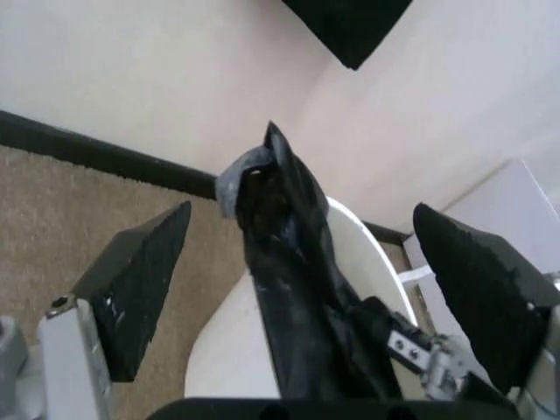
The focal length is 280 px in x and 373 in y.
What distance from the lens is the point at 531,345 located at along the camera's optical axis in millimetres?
71

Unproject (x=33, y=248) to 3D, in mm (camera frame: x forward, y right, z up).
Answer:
(396, -345, -38)

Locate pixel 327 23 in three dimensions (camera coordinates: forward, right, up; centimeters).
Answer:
(36.4, 6.5, 18.4)

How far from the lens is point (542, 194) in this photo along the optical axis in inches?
30.22

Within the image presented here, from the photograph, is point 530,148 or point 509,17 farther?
point 530,148

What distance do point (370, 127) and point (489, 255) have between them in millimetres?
554

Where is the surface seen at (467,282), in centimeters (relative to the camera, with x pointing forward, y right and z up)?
(9.0, 6.1, -1.7)

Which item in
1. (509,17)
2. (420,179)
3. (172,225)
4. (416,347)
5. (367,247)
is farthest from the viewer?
(420,179)

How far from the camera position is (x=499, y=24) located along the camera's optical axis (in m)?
0.491

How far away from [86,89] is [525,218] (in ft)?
3.469

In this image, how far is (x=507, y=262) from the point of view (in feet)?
0.267

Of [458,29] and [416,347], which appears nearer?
[416,347]

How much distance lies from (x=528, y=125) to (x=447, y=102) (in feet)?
1.068

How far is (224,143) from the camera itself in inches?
21.25

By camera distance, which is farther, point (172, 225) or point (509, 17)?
point (509, 17)

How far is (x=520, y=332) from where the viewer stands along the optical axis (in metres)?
0.073

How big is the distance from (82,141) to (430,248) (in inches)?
20.44

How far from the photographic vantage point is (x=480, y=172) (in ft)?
2.820

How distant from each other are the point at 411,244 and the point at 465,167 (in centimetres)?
30.3

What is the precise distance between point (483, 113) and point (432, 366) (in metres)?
0.650

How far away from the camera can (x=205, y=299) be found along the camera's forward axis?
20.72 inches

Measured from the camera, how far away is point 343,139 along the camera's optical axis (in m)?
0.608

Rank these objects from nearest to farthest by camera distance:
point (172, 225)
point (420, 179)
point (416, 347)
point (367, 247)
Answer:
1. point (172, 225)
2. point (416, 347)
3. point (367, 247)
4. point (420, 179)
